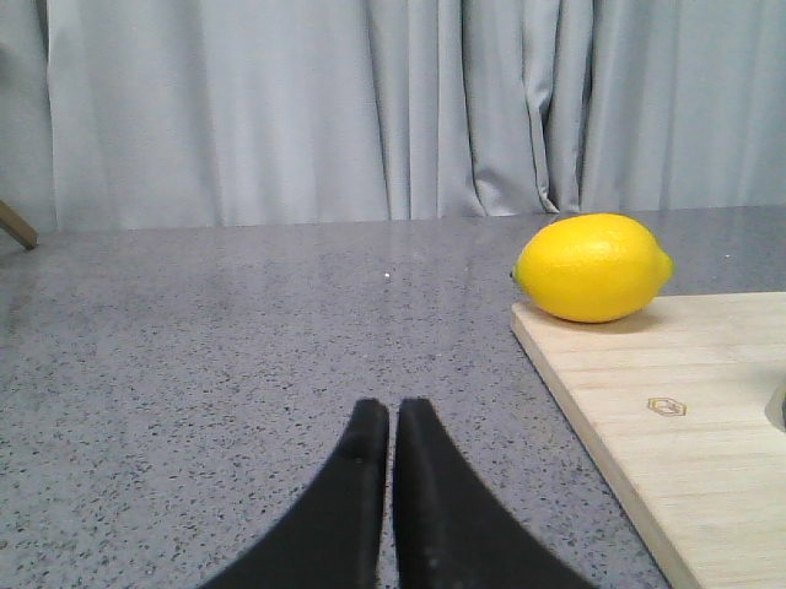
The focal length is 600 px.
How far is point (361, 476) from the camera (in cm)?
8.4
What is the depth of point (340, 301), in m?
0.475
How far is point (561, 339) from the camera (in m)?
0.356
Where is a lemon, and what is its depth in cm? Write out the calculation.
Position in the image: (591, 269)
Opposite edges: (548, 312), (638, 223)
Apparent size = √((638 - 548)² + (312 - 223)²) = 127 px
Real size ≈ 7.3 cm
Depth = focal length · real size / apparent size = 600 · 7.3 / 127 = 34.5 cm
